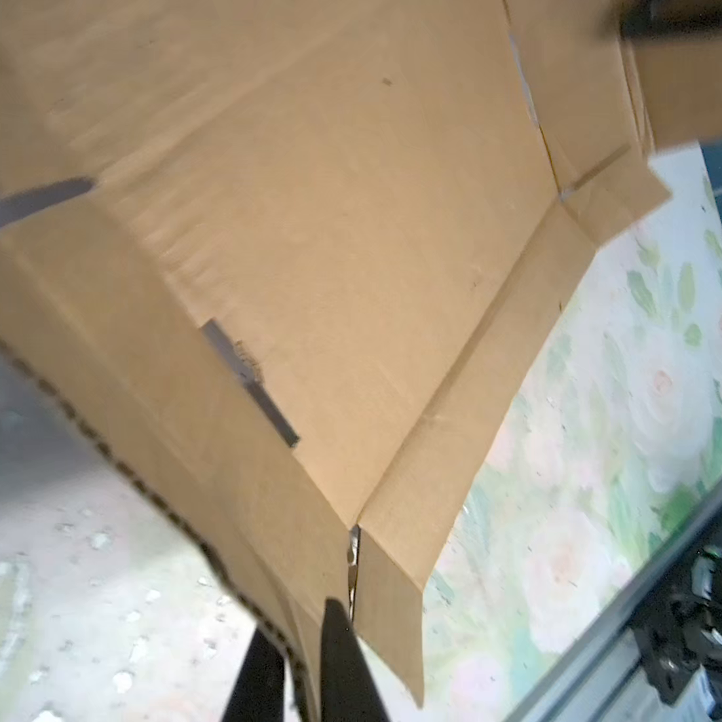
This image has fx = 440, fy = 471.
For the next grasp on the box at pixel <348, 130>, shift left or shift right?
It's right for the box at pixel <348, 130>.

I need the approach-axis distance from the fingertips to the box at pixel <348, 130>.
Estimated 19.7 cm.

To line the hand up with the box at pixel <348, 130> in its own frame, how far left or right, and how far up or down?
Go 2.9 cm right and 8.7 cm up.

